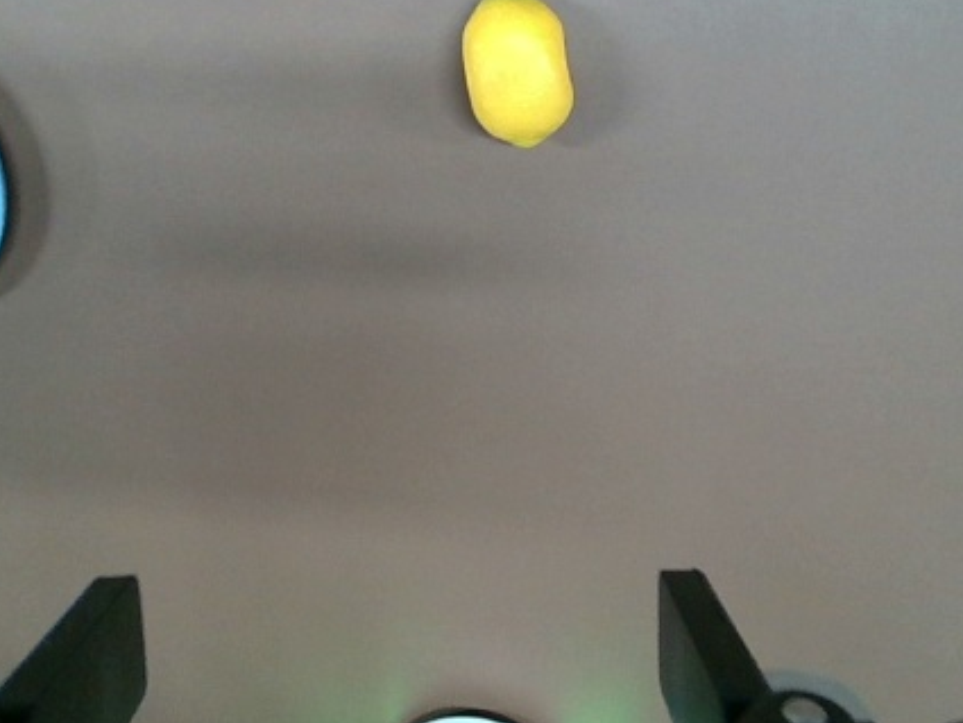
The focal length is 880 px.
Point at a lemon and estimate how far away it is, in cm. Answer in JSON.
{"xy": [513, 44], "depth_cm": 45.9}
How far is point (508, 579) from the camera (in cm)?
64.0
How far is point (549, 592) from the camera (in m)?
0.640
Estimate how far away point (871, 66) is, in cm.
49.4
